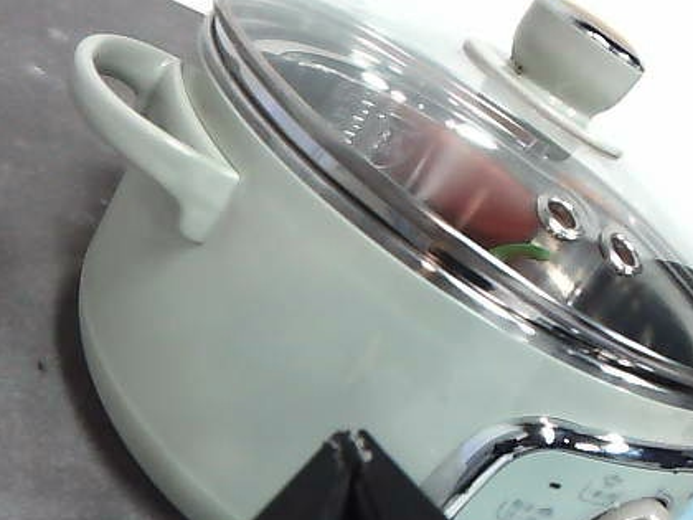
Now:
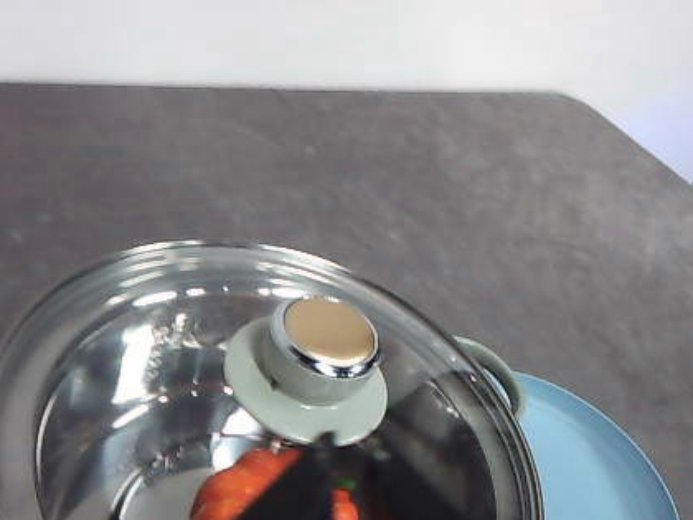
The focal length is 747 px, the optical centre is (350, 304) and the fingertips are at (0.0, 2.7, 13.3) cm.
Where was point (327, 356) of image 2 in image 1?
[601, 33]
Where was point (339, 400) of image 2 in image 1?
[596, 102]
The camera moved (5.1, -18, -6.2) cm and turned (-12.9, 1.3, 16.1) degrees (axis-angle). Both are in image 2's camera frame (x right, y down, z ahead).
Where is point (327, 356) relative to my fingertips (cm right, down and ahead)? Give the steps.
In image 1: (601, 33)
Lens distortion: small
With the camera's turn undone = (601, 33) rotated by (12.9, -1.3, -16.1) degrees = (493, -241)
Parallax in y = -241 - 356 = -597 px
Pixels from centre = -241 - 304 = -545 px
Depth = (focal length * move down - pixels from centre * move ahead) / parallax = (747 * (-18) - (-545) * (-6.2)) / (-597) = (-13446 - 3379) / (-597) = -16825 / (-597) = 28.2 cm
Right of the camera = (x - centre x) * depth / focal length = (327 - 350) * 28.2 / 747 = -0.9 cm
Down from the camera = (y - centre y) * depth / focal length = (356 - 304) * 28.2 / 747 = 2.0 cm
Offset = (right, down, depth) - fingertips = (-0.9, 2.0, 28.2) - (0.0, 2.7, 13.3) = (-0.9, -0.7, 14.9) cm
Would closing now pinch that exact spot? no
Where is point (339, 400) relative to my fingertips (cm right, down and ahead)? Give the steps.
In image 1: (596, 102)
Lens distortion: small
With the camera's turn undone = (596, 102) rotated by (12.9, -1.3, -16.1) degrees = (505, -156)
Parallax in y = -156 - 400 = -556 px
Pixels from centre = -156 - 304 = -460 px
Depth = (focal length * move down - pixels from centre * move ahead) / parallax = (747 * (-18) - (-460) * (-6.2)) / (-556) = (-13446 - 2852) / (-556) = -16298 / (-556) = 29.3 cm
Right of the camera = (x - centre x) * depth / focal length = (339 - 350) * 29.3 / 747 = -0.4 cm
Down from the camera = (y - centre y) * depth / focal length = (400 - 304) * 29.3 / 747 = 3.8 cm
Offset = (right, down, depth) - fingertips = (-0.4, 3.8, 29.3) - (0.0, 2.7, 13.3) = (-0.4, 1.1, 16.0) cm
Would closing now pinch that exact spot? no
